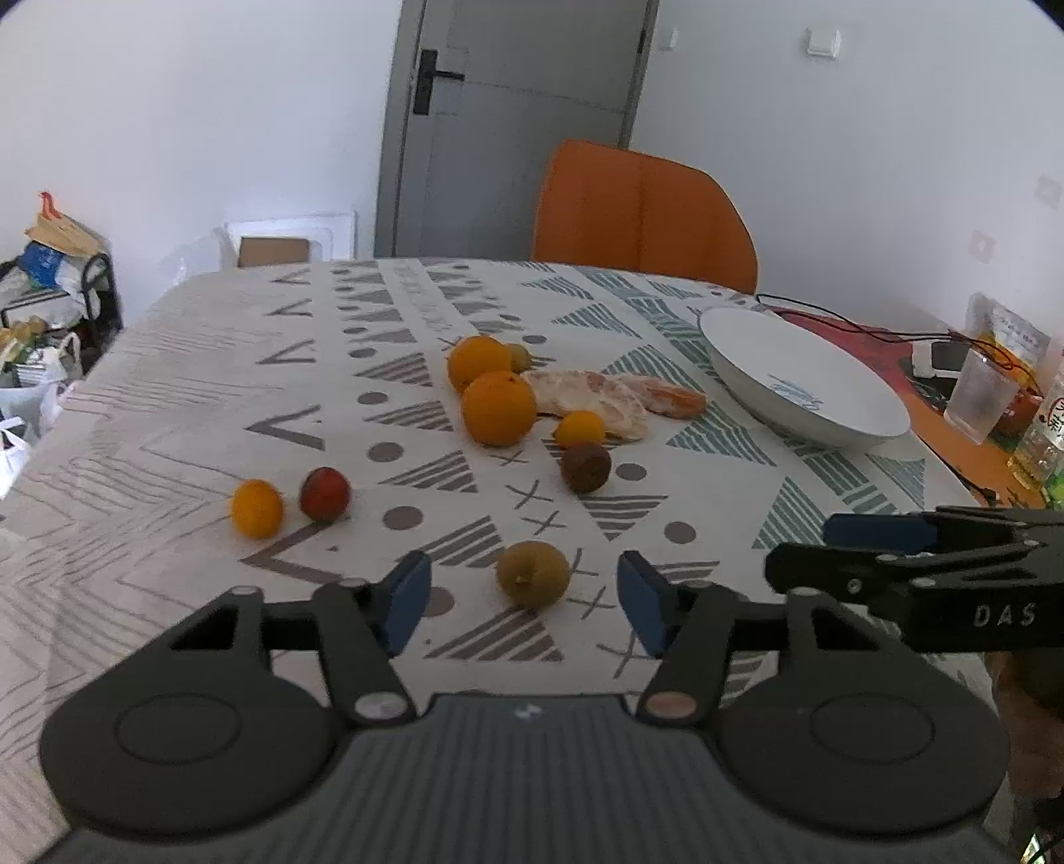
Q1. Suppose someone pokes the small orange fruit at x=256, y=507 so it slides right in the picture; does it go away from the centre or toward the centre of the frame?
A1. toward the centre

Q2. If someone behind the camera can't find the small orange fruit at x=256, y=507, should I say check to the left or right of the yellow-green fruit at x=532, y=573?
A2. left

